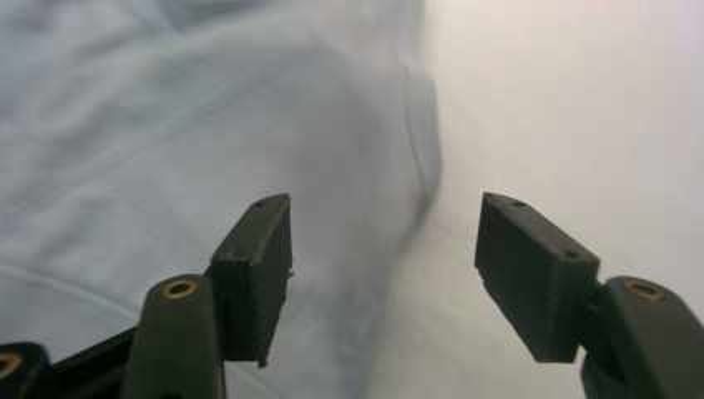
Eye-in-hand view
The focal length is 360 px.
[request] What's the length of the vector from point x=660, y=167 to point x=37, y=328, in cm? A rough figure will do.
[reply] about 29 cm
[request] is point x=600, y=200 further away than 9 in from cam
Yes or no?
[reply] no
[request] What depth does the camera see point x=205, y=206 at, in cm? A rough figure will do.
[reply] about 17 cm
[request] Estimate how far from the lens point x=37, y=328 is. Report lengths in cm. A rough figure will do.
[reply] about 15 cm
